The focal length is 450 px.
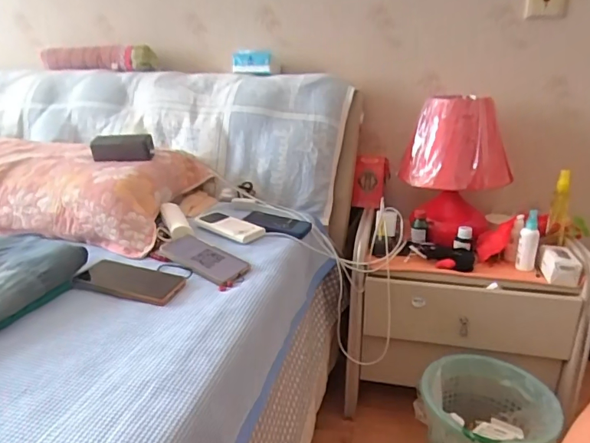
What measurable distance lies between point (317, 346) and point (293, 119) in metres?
0.543

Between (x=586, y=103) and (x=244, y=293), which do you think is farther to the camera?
(x=586, y=103)

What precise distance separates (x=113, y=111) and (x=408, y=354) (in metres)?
1.014

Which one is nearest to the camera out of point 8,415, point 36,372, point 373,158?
point 8,415

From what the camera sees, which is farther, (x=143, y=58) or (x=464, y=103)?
(x=143, y=58)

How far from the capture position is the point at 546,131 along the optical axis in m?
1.142

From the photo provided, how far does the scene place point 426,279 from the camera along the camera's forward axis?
3.238ft

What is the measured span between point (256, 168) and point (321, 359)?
0.485m

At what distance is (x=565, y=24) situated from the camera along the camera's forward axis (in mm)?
1047

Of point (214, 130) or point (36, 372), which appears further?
point (214, 130)

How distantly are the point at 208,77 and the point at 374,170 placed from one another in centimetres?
53.5

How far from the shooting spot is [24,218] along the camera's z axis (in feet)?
2.899

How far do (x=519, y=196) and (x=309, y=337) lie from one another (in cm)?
70.2

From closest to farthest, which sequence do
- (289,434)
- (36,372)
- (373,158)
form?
1. (36,372)
2. (289,434)
3. (373,158)

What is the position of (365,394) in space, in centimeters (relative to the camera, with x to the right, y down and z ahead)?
(18.1, 44.0, 114.1)

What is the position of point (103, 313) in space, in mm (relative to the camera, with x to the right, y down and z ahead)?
(-284, 136, 665)

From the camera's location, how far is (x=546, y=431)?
78.3 cm

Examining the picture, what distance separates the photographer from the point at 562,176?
967 mm

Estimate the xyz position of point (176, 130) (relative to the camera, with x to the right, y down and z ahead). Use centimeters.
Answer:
(-31.0, -23.8, 117.2)

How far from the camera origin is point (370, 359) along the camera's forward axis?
1048mm

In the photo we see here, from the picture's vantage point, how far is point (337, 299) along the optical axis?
109.4 centimetres

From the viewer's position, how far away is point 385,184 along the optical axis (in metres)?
1.345

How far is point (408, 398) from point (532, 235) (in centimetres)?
50.1
